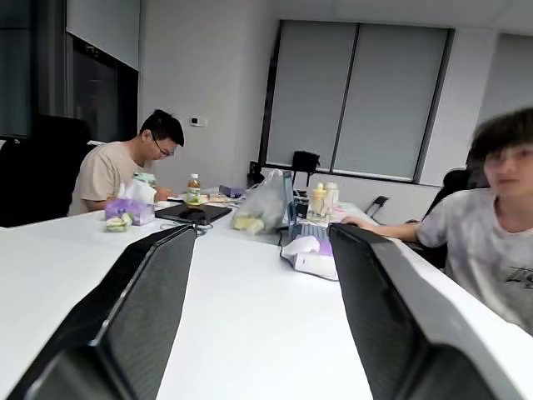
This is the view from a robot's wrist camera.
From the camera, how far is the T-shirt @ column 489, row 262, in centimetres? 74.9
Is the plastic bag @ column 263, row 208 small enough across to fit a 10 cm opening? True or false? false
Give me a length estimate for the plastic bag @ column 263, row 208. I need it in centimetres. 21.6
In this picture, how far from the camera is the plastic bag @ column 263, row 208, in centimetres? 89.9
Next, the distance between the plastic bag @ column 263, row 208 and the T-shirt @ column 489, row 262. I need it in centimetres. 70.8
